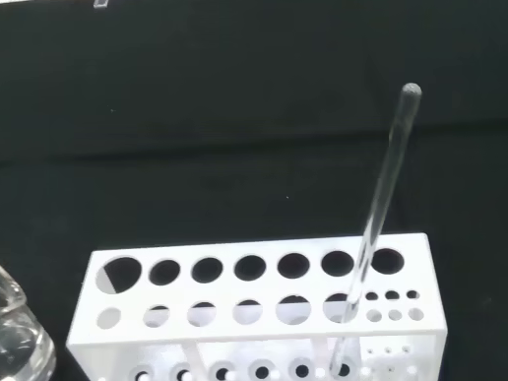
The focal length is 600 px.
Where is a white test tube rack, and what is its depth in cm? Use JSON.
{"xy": [235, 320], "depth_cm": 36.8}
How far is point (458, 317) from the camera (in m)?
0.451
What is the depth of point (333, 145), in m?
0.594
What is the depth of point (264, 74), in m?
0.687
